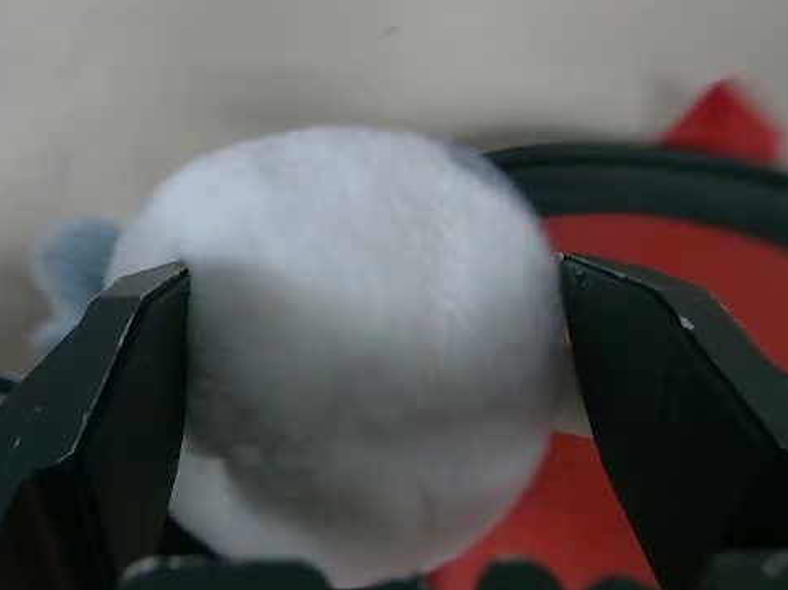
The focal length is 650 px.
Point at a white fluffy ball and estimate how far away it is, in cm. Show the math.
Position in the image: (353, 325)
Edges: (218, 151), (436, 565)
Apparent span = sqrt((436 - 218)^2 + (565 - 151)^2) = 468 px
Physical span ≈ 6.5 cm
Distance = focal length * physical span / apparent span = 650 * 6.5 / 468 = 9.0 cm
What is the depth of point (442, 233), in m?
0.088
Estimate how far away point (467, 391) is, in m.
0.085
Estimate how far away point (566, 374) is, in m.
0.092
